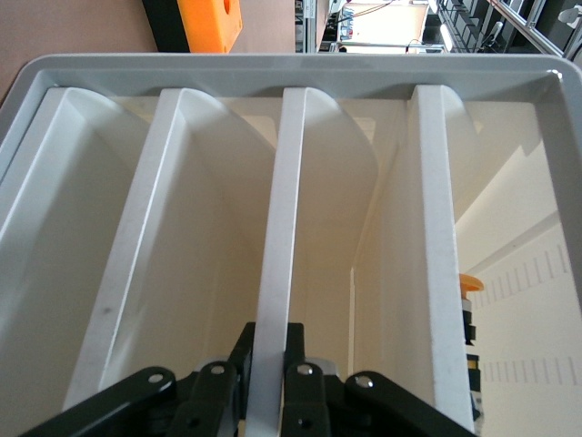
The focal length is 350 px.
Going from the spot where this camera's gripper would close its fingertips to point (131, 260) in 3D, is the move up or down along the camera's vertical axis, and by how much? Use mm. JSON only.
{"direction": "up", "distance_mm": 46}

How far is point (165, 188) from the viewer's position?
0.572 ft

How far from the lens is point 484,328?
23.0 centimetres

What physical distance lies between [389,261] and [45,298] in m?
0.196

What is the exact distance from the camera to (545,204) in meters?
0.175

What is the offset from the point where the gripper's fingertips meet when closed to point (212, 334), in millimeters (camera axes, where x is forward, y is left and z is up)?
(99, 51, -22)

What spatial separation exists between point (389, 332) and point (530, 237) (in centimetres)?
9.1

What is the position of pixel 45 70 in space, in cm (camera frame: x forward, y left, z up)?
(19.2, 13.6, 8.3)

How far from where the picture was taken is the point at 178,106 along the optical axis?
187 mm

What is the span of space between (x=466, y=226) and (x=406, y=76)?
138 millimetres

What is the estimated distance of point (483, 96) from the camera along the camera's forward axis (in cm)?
18.2

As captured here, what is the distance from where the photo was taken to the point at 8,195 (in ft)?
0.555

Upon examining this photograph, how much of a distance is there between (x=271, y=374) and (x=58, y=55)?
0.669 feet

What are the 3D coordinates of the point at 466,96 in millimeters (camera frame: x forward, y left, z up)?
(183, -91, 66)

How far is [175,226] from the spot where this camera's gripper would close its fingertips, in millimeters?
85

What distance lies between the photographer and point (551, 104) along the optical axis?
172 millimetres

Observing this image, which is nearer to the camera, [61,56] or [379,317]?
[61,56]

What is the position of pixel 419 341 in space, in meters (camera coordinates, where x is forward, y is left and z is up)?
(0.139, -0.050, -0.047)

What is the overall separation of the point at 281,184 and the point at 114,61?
0.119 metres

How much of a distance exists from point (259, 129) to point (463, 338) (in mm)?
158

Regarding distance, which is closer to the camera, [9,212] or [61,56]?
[9,212]

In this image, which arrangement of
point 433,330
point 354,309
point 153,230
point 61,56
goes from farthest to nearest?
point 354,309, point 61,56, point 153,230, point 433,330

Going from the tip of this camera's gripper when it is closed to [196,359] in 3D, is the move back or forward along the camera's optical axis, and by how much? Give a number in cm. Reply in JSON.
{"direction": "forward", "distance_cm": 6.9}

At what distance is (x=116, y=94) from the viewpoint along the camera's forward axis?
20.3cm

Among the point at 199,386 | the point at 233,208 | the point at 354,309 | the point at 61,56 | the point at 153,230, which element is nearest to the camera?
the point at 199,386

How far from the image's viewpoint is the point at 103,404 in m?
0.098

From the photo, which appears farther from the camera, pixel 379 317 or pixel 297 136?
pixel 379 317
